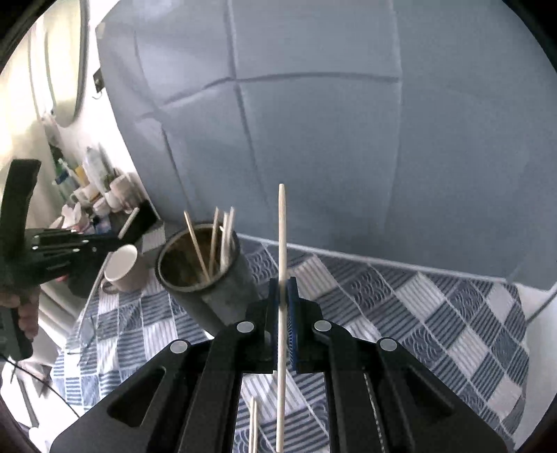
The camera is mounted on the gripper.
What's the camera depth reading for the grey cylindrical holder? Roughly is fine.
0.21 m

Not the pixel distance, the real one: how far is point (171, 320) from point (241, 241)? Roughly is fine.
0.22 m

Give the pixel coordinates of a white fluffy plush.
not visible

In this picture, how far from the camera is point (139, 355)? Roughly is fine.
0.28 m

